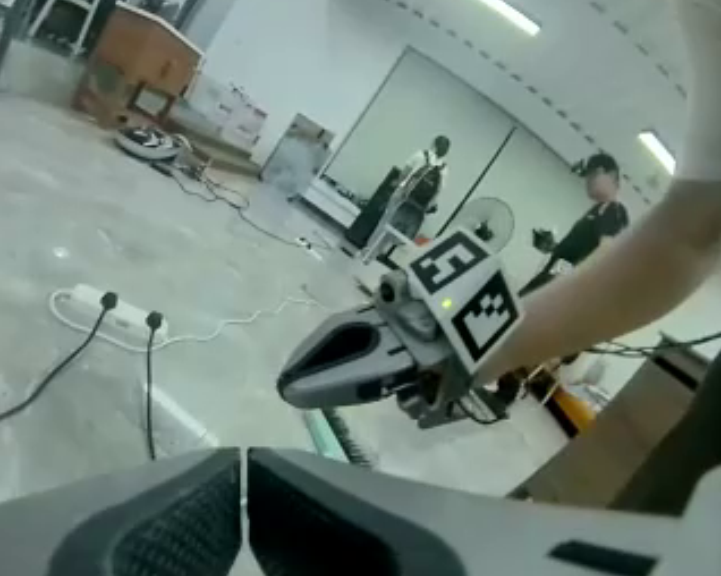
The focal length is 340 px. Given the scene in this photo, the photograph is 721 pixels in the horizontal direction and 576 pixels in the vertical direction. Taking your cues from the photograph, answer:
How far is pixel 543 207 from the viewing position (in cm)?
460.2

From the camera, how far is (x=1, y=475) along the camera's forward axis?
22.6 centimetres

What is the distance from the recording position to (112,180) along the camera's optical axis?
111.0cm

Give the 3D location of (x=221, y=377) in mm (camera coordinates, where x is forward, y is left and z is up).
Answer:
(693, 295, -202)

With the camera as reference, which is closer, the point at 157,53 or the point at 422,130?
the point at 157,53

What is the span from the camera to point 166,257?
3.076 feet

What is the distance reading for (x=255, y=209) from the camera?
2.314m

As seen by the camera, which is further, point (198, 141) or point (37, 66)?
point (198, 141)

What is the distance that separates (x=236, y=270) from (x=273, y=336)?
1.209 feet

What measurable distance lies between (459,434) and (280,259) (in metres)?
1.156

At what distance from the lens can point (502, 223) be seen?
158.44 inches

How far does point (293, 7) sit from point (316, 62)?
91.9cm

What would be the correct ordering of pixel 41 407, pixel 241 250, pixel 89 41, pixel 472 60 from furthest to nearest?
pixel 472 60
pixel 89 41
pixel 241 250
pixel 41 407

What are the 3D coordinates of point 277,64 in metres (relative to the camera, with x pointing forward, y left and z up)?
(4.146, 0.958, 3.112)

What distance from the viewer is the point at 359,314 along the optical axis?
31.5cm

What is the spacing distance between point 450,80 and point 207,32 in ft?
12.334

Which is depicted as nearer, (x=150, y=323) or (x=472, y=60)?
(x=150, y=323)

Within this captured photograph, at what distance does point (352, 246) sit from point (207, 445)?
11.726ft

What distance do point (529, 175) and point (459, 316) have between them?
16.541 ft

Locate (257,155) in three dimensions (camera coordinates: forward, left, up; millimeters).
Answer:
(4427, 1354, 1874)

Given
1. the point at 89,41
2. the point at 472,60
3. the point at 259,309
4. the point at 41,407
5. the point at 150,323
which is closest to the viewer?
the point at 41,407

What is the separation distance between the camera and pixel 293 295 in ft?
4.654

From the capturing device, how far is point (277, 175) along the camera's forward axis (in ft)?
13.048
